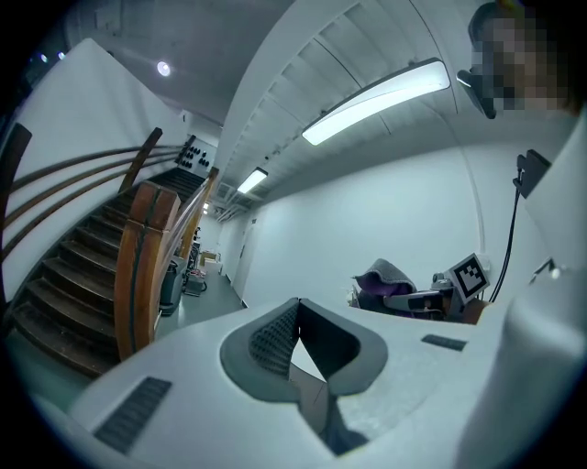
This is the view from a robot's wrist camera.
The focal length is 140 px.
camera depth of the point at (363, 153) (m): 1.32
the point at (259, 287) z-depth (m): 2.16
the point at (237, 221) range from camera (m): 4.76
